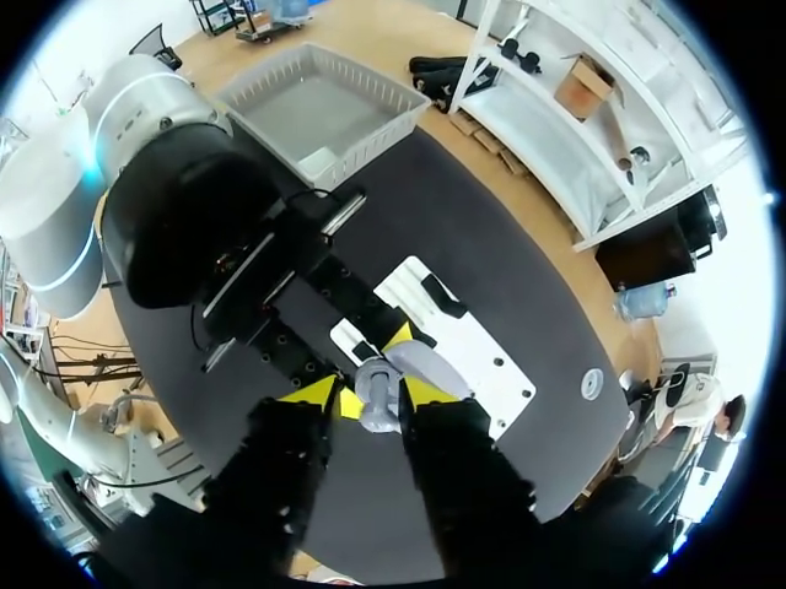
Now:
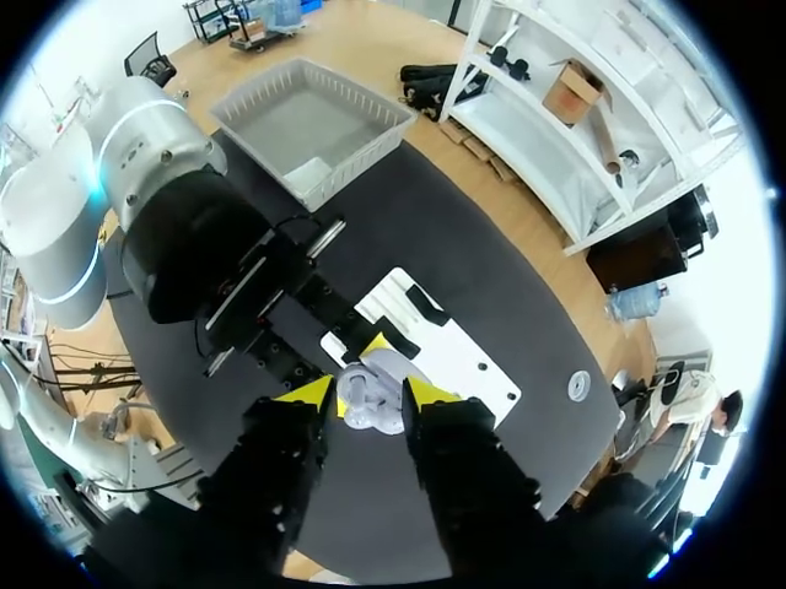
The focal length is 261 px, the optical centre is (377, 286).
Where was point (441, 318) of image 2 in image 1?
[458, 310]
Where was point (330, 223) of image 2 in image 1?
[350, 198]
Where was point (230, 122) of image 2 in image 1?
[237, 106]
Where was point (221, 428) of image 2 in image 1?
[223, 424]
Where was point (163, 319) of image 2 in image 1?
[151, 302]
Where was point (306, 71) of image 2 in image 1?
[315, 56]
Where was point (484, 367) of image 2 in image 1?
[500, 362]
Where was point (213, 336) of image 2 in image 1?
[211, 326]
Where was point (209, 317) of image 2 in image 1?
[207, 302]
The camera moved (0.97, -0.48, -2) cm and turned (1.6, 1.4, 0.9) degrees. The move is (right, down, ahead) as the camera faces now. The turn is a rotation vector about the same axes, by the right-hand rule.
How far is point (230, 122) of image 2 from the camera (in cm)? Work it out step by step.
Match in image 1: (237, 106)
Lens distortion: too large to triangulate
Depth ≈ 40.3 cm
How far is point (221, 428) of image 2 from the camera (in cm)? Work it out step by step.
Match in image 1: (223, 424)
Lens distortion: too large to triangulate
Depth ≈ 31.0 cm
